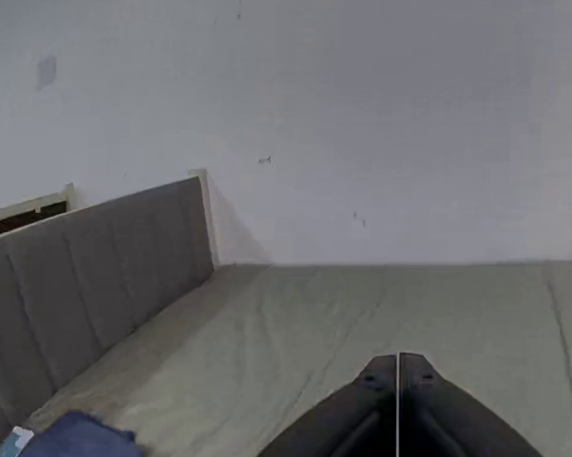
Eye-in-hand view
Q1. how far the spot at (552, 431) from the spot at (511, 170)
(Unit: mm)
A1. 853 millimeters

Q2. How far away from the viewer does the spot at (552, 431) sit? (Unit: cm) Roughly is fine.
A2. 36 centimeters

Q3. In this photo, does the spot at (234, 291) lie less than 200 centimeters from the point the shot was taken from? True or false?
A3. true

